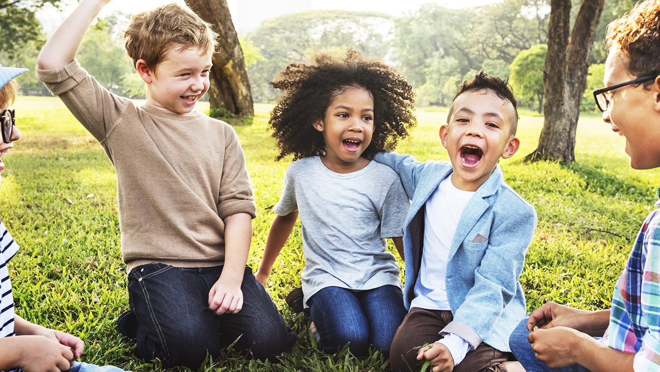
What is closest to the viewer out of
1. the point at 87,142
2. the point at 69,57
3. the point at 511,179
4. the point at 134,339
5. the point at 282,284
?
the point at 69,57

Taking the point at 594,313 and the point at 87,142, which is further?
the point at 87,142

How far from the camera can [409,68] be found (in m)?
62.7

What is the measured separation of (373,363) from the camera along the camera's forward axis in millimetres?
2455

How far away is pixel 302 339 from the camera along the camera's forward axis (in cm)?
270

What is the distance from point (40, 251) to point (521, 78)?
3490 cm

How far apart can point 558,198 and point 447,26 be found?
5903 centimetres

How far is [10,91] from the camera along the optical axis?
161cm

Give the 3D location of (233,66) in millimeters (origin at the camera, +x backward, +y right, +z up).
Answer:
(-12984, -2316, 2875)

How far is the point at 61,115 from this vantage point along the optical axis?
54.6 feet

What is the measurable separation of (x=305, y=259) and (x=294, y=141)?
2.38 ft

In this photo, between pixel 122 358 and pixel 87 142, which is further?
pixel 87 142

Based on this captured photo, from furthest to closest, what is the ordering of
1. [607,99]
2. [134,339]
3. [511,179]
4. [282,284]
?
[511,179], [282,284], [134,339], [607,99]

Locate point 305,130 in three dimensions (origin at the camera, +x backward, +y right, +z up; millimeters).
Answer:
(-3125, -139, 322)

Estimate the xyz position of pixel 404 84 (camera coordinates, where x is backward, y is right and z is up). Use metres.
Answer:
(-3.28, 0.45, 0.61)

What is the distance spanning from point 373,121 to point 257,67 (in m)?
59.7

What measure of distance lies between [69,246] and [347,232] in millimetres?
2165

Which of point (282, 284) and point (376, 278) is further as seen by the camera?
point (282, 284)

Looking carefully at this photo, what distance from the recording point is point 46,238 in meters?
3.95

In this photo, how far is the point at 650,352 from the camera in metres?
1.25

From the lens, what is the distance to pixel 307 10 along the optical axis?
231 feet

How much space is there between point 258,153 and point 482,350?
669 centimetres

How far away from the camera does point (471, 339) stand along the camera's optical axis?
222 cm
